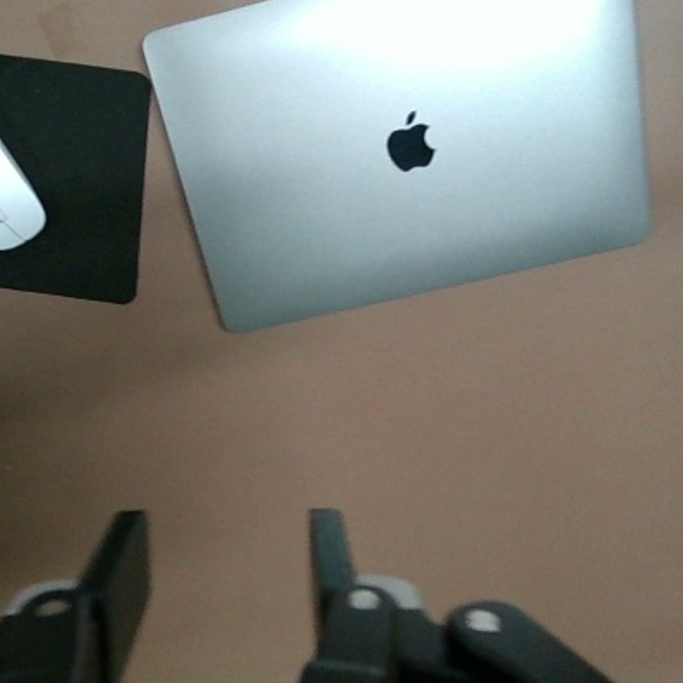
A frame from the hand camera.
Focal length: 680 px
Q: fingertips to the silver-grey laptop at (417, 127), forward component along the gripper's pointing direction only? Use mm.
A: 288
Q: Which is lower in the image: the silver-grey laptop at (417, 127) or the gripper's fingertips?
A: the gripper's fingertips
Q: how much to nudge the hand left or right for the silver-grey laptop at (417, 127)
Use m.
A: right 0.11
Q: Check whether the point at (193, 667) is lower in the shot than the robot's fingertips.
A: yes
